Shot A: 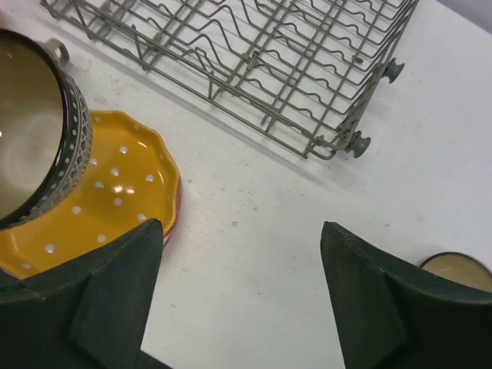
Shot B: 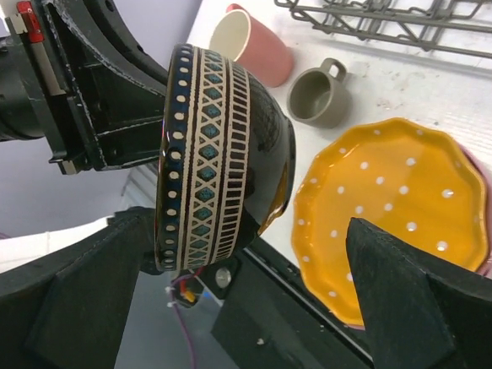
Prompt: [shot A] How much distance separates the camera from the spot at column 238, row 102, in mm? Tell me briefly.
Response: Somewhere near 464 millimeters.

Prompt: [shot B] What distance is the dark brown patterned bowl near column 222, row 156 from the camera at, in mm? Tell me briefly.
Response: Estimated at 141 millimeters.

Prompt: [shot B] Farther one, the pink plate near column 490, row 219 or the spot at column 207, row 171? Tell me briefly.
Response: the pink plate near column 490, row 219

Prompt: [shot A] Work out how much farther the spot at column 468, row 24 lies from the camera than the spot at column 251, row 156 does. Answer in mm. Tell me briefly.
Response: It's 125 millimeters farther away.

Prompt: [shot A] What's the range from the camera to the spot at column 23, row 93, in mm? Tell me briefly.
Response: Maybe 206 millimeters.

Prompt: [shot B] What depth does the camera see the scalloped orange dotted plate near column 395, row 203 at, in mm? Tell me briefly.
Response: Around 342 millimeters.

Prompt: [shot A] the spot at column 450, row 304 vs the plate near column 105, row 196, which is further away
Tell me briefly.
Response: I'd go with the plate near column 105, row 196.

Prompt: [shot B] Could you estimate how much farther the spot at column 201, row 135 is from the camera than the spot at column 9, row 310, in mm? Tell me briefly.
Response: 72 millimeters more distance.

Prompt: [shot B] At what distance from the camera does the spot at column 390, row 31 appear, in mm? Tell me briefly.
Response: Around 424 millimeters.

